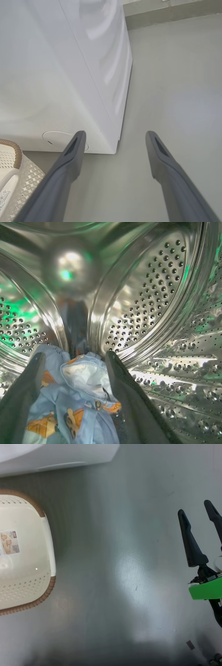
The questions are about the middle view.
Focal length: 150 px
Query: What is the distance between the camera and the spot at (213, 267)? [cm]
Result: Roughly 31.4 cm.
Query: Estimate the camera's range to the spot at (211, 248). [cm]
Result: Looks like 30.6 cm.
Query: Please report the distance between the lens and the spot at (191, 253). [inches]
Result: Approximately 12.5 in.
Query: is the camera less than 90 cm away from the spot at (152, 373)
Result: yes
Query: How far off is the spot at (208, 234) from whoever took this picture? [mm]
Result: The depth is 299 mm.
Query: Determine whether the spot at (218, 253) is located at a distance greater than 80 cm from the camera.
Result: no
